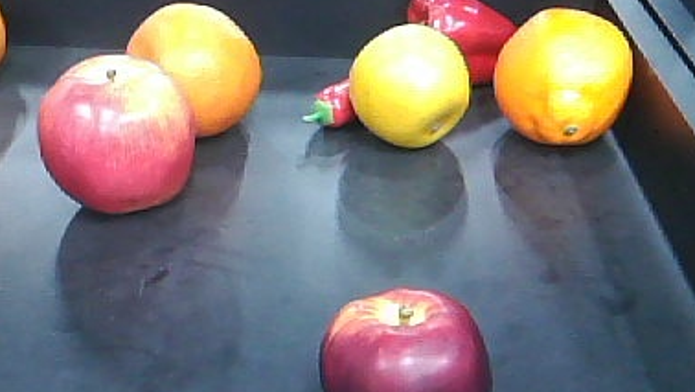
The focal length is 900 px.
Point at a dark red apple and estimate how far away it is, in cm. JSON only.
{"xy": [118, 138], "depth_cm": 53.7}
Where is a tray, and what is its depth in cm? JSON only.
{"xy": [65, 381], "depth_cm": 46.4}
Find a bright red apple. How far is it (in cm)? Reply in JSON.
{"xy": [403, 354], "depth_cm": 36.8}
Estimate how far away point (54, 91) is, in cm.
55.5
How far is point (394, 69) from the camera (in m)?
0.623
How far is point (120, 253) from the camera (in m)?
0.556
